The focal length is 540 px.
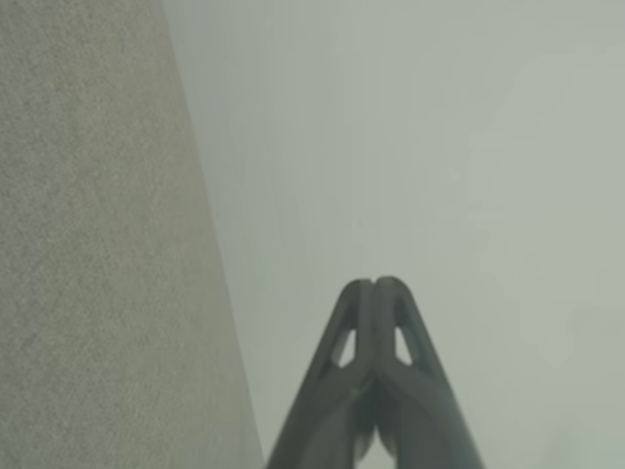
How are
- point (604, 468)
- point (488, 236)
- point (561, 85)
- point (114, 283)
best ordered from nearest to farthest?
1. point (114, 283)
2. point (561, 85)
3. point (488, 236)
4. point (604, 468)

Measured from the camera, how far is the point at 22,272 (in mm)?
209

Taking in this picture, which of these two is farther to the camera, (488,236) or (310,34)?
(488,236)

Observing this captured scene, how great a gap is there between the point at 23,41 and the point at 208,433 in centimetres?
26.5

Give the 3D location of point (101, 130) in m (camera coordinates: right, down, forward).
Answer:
(-0.095, -0.047, 0.260)

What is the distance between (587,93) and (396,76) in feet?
0.69

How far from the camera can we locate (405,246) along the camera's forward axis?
689 mm

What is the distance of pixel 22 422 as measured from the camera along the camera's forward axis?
0.678ft

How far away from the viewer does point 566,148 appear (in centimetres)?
58.7

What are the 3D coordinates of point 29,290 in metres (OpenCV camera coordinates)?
(-0.104, 0.021, 0.212)

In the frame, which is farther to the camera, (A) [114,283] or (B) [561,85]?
(B) [561,85]

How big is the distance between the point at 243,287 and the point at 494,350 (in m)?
0.38

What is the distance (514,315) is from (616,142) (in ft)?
0.91

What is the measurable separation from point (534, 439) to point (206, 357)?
702mm

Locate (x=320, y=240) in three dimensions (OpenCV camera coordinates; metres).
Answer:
(0.011, 0.008, 0.704)

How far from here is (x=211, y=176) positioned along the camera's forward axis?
674 mm

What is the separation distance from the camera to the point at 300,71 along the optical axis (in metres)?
0.59

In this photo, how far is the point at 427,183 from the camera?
0.64m

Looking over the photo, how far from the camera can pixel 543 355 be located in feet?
2.48

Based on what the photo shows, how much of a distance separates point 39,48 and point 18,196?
58 mm

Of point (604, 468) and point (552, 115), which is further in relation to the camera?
point (604, 468)

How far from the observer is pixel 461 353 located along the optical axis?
77.6 cm

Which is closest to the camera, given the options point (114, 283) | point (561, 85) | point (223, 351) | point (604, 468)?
point (114, 283)
